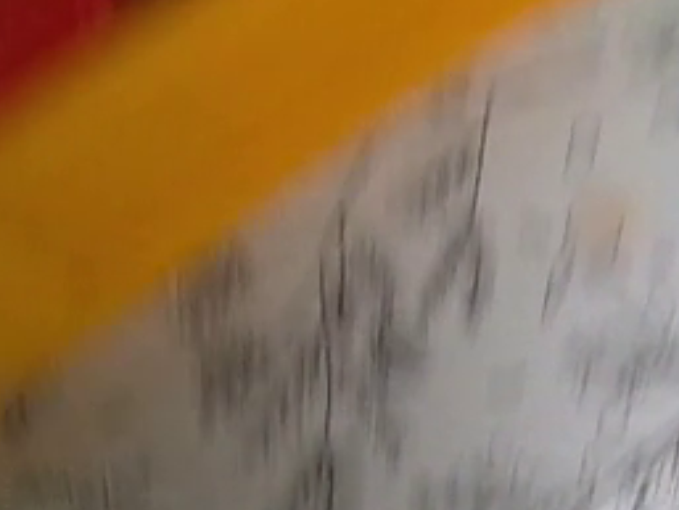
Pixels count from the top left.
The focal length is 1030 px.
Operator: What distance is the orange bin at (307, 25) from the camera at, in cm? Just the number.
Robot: 12.5
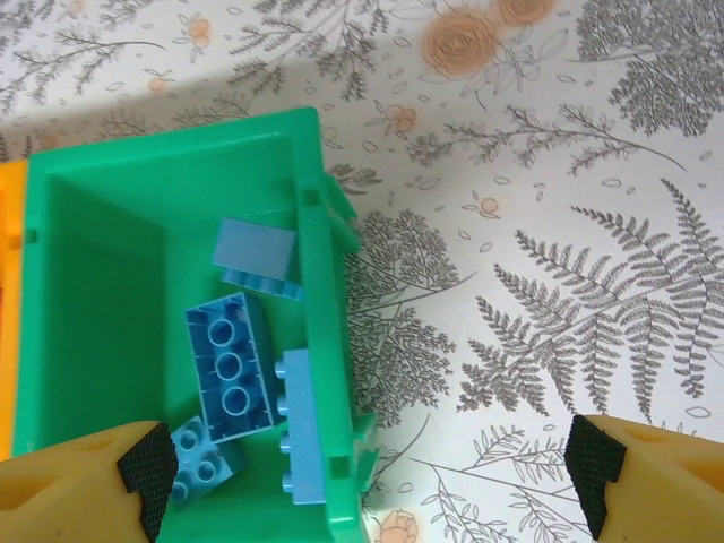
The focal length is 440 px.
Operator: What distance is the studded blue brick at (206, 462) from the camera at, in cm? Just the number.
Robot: 19.6
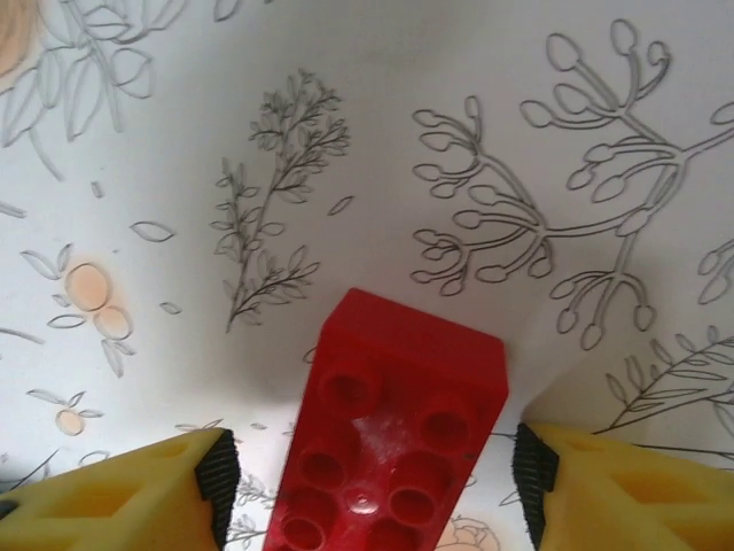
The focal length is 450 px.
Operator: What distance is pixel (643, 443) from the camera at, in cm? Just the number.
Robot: 8.7
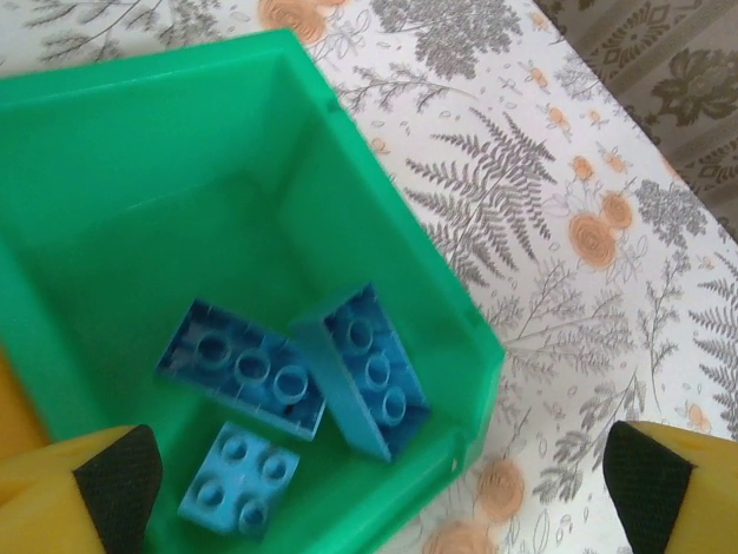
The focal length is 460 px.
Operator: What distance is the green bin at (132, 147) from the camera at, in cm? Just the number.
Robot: 16.2
